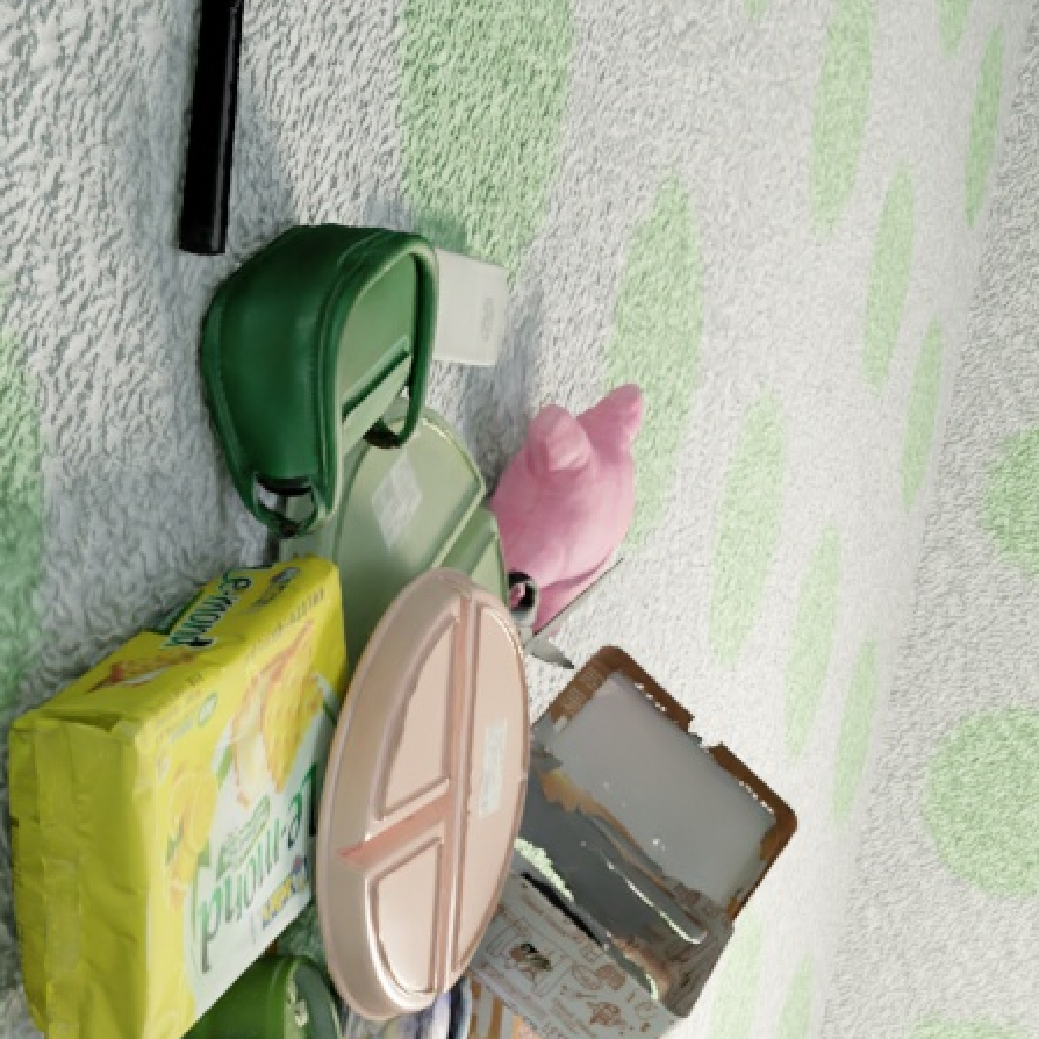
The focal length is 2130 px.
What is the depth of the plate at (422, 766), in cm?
106.5
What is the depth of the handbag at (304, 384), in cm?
97.1
